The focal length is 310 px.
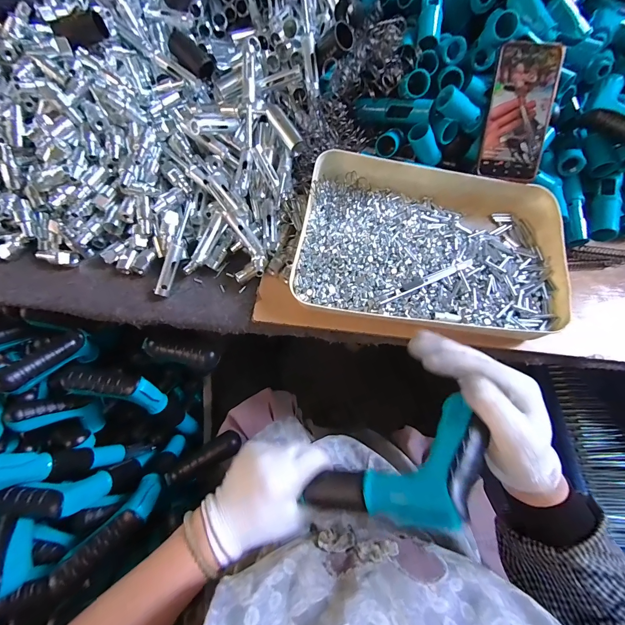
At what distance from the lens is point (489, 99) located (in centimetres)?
40.5

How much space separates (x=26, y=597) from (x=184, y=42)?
0.756m

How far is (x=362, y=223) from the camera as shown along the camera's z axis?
421 mm

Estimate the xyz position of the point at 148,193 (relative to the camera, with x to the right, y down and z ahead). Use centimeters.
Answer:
(-22.6, -16.5, 42.6)

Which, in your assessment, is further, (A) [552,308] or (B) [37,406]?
(B) [37,406]

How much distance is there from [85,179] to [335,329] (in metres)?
0.383

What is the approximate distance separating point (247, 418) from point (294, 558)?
27.6cm

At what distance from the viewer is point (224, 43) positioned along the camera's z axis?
20.90 inches

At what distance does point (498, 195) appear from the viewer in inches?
17.09

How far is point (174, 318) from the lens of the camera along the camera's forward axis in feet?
1.341

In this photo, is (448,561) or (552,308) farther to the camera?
(552,308)

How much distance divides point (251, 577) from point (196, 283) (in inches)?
12.90

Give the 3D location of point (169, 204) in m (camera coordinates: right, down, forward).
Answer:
(-0.194, -0.147, 0.419)

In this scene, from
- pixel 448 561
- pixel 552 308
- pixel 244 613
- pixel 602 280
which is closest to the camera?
pixel 244 613

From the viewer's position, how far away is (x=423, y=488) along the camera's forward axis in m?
0.246

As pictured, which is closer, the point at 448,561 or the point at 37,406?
the point at 448,561

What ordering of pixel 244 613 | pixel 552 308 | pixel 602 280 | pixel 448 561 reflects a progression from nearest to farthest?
pixel 244 613 < pixel 448 561 < pixel 552 308 < pixel 602 280

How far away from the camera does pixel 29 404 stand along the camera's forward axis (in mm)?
448

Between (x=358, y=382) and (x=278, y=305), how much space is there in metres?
0.818

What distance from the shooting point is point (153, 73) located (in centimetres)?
47.4

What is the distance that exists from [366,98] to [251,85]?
15.9 centimetres

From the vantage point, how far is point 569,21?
426 millimetres

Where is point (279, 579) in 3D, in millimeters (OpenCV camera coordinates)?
(-25, 202, 239)
